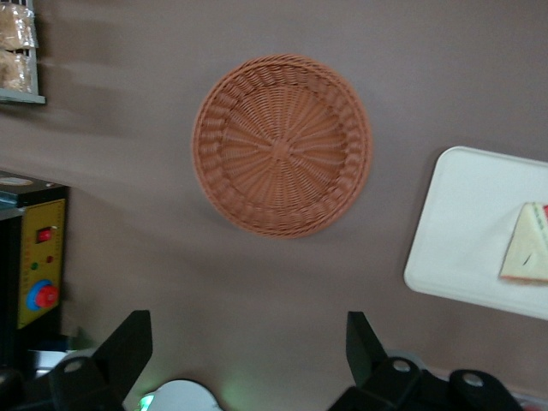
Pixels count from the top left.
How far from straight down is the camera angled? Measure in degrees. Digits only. 12
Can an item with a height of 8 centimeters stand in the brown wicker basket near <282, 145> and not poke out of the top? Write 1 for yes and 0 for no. 0
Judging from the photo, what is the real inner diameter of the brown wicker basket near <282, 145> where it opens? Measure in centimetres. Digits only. 28
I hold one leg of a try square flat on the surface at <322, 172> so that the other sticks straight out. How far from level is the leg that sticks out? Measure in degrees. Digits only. 85
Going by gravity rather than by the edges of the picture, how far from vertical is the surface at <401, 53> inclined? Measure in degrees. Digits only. 90
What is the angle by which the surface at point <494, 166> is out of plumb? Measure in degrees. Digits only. 90
